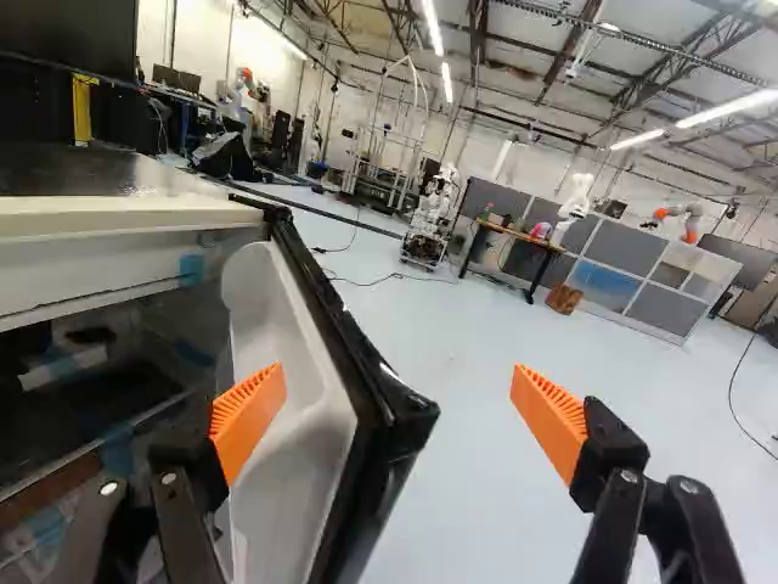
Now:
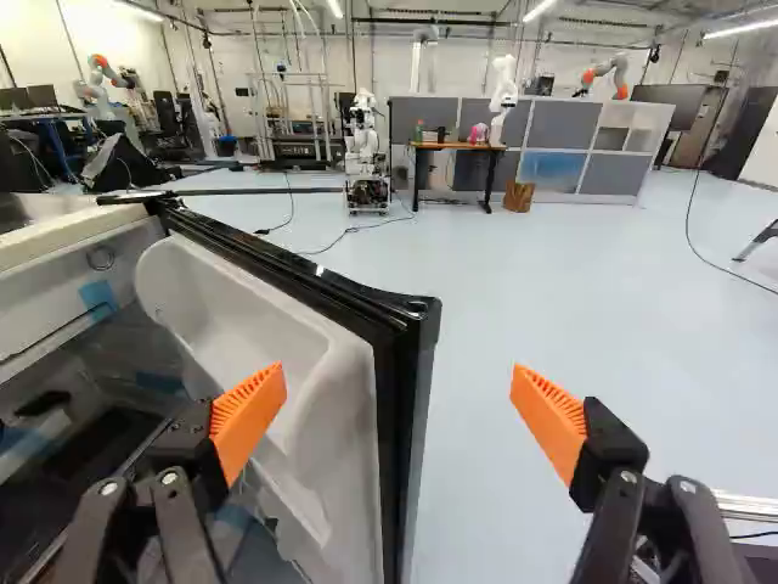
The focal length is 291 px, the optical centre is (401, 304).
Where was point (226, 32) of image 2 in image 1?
[353, 84]
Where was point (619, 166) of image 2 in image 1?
[672, 303]
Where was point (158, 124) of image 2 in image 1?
[270, 135]
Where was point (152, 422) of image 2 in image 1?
[166, 390]
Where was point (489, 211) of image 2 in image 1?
[531, 301]
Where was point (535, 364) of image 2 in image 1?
[538, 474]
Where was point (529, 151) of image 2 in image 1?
[585, 261]
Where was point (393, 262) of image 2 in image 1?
[425, 318]
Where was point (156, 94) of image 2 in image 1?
[278, 112]
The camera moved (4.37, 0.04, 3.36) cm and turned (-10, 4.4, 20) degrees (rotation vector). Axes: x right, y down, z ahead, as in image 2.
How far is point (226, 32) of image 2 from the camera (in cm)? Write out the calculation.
Same point in image 1: (353, 84)
Lens distortion: too large to triangulate
Depth ≈ 663.3 cm
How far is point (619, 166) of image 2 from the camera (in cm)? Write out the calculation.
Same point in image 1: (672, 303)
Lens distortion: small
Without the rotation = (672, 303) rotated by (10, -4.4, -20) degrees = (619, 167)
Parallax in y = 167 − 166 = 1 px, too small to triangulate
Depth ≈ 367.7 cm
